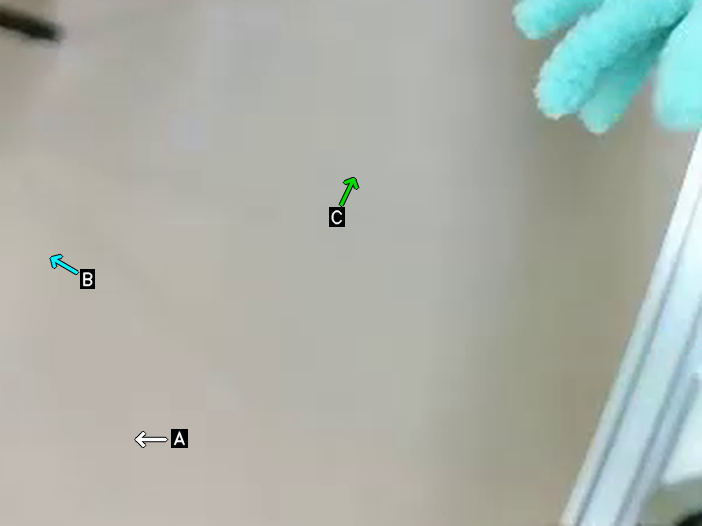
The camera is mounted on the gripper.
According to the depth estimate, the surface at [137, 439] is 0.436 m from the camera.
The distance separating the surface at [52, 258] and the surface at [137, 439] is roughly 0.106 m.
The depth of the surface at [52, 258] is 0.424 m.
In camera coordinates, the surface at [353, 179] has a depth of 0.457 m.
